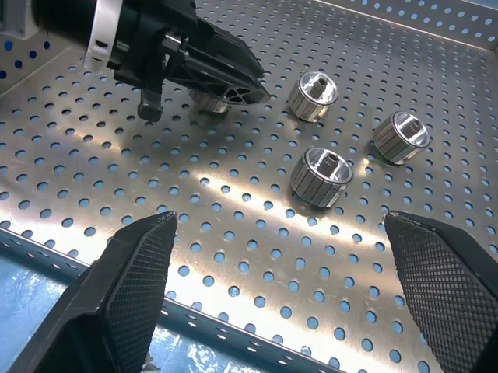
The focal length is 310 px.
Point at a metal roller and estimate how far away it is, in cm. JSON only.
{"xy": [320, 176], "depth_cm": 21.1}
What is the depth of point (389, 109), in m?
0.32
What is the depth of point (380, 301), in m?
0.20
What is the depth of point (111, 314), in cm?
6.1
